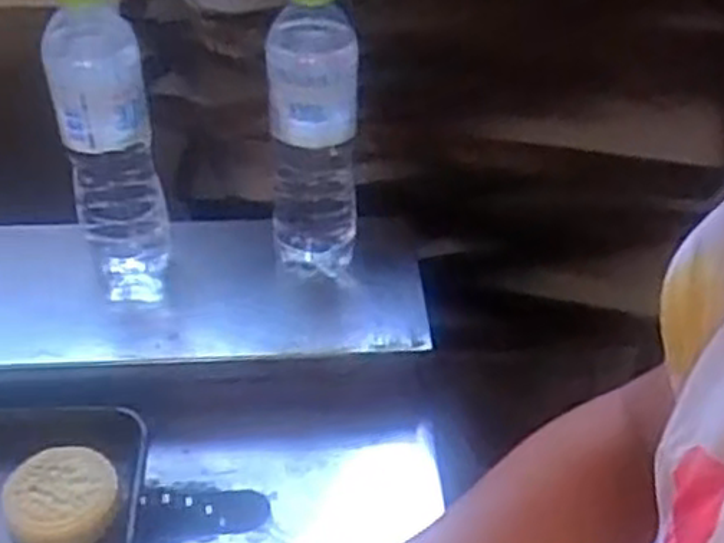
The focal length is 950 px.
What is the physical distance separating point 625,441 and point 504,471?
5.9cm

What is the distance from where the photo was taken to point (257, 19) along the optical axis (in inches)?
30.94

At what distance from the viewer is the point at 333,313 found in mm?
750

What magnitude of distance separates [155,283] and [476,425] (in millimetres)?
465

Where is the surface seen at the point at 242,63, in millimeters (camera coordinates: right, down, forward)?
(-102, -177, 828)

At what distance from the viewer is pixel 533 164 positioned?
0.931 meters

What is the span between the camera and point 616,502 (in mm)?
437

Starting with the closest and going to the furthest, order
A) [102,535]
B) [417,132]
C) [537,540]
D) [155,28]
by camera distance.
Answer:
[537,540] → [102,535] → [155,28] → [417,132]

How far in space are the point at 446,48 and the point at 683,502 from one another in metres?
0.711

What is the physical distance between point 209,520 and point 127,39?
13.21 inches

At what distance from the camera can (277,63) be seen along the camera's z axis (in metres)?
0.675

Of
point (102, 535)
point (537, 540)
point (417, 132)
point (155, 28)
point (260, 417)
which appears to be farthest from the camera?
point (417, 132)

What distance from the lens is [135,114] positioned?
67.2 centimetres

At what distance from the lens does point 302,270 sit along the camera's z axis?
2.500 feet

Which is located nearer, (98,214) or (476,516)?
(476,516)

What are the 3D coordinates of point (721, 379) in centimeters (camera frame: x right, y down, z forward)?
(10.5, 3.2, 27.6)

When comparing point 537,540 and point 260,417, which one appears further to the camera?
point 260,417

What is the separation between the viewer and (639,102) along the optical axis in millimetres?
1011

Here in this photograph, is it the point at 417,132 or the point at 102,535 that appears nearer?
the point at 102,535

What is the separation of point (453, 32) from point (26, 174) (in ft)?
2.207

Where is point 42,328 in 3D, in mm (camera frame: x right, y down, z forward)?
(-254, 45, 759)

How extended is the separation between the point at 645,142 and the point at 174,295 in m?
0.567

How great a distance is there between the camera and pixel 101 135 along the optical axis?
663mm
